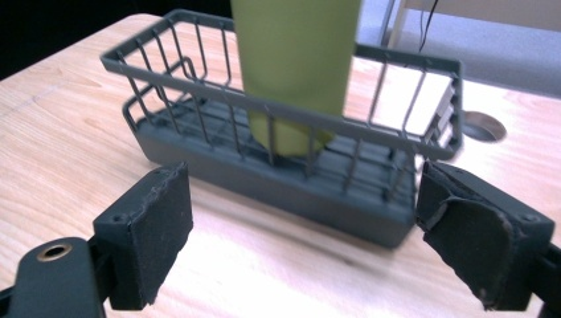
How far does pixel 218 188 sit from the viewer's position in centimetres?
24.6

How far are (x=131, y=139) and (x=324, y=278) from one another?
227 mm

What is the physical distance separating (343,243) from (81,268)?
183 mm

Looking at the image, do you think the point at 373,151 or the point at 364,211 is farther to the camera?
the point at 373,151

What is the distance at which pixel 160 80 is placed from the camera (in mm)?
190

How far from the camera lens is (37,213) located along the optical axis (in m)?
0.233

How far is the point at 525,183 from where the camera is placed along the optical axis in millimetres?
245

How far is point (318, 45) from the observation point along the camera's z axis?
144 mm

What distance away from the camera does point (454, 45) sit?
1.130 m

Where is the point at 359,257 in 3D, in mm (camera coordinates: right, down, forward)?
(56, 70, 204)

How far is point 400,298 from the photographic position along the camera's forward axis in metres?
0.186

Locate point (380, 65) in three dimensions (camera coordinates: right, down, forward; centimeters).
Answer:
(13.0, -12.1, 37.2)

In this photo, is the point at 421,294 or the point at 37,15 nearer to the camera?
the point at 421,294

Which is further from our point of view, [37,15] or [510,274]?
[37,15]

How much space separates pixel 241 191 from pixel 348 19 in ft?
0.492

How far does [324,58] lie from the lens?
0.150 metres

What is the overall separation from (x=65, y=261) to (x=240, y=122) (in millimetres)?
182

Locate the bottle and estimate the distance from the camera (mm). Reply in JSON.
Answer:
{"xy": [294, 60], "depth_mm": 150}
